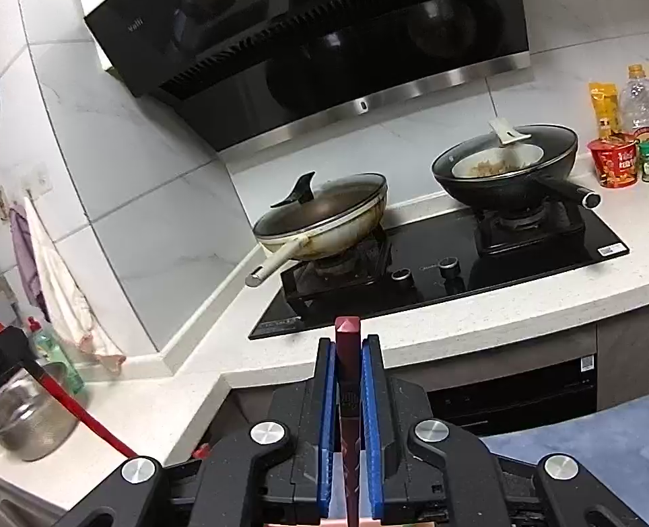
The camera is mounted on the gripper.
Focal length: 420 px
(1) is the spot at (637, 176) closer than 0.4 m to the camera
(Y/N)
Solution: N
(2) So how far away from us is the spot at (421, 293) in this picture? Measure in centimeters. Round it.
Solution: It's roughly 76 cm from the lens.
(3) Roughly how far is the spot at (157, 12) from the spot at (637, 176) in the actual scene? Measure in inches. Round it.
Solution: It comes to 46 in.
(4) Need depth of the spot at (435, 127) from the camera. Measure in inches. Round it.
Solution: The depth is 41 in.
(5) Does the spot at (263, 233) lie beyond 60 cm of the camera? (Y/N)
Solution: Y
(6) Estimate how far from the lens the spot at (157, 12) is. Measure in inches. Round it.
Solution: Maybe 28 in.
